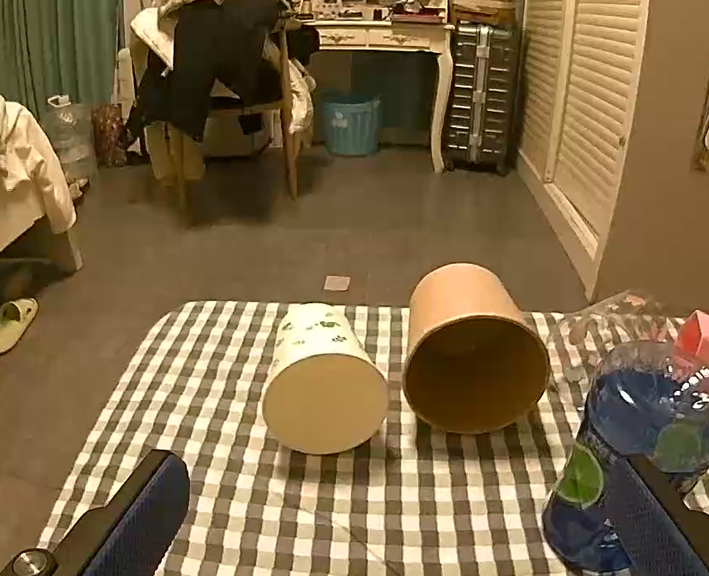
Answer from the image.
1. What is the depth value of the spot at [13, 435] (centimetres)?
93.2 cm.
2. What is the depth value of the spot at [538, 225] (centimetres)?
186.4 cm.
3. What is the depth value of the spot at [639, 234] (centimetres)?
123.7 cm.
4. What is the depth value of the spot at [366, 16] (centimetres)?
210.8 cm.
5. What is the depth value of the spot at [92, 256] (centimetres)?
165.6 cm.
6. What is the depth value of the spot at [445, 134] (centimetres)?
232.6 cm.
